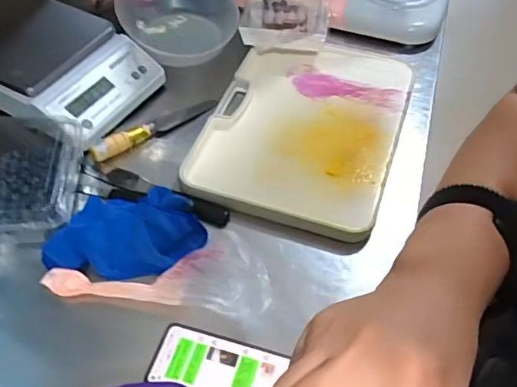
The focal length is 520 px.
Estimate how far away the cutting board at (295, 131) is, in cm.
75.7
